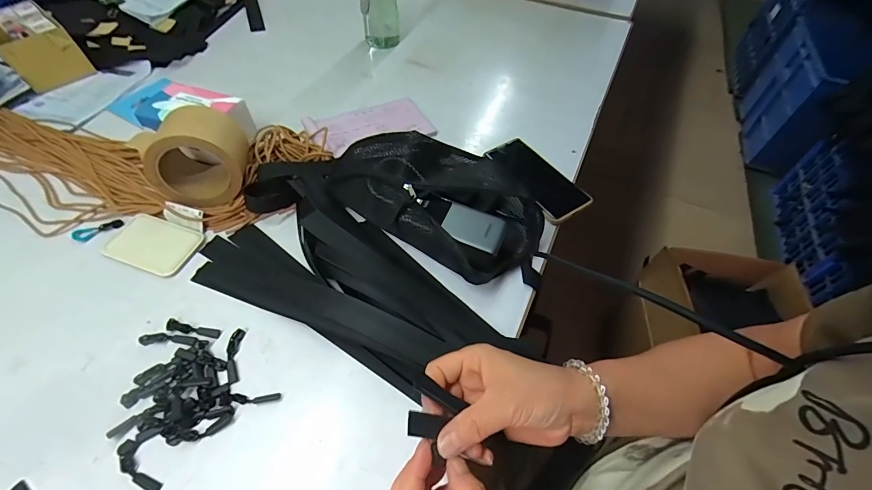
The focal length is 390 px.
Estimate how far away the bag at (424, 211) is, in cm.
51.2
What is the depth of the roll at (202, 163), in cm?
49.7
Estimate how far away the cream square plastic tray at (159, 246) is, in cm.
47.8
